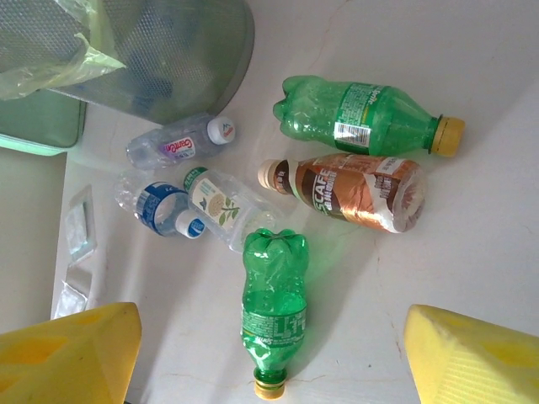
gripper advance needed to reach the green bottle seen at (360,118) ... 20.0 centimeters
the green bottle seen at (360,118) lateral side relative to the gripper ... right
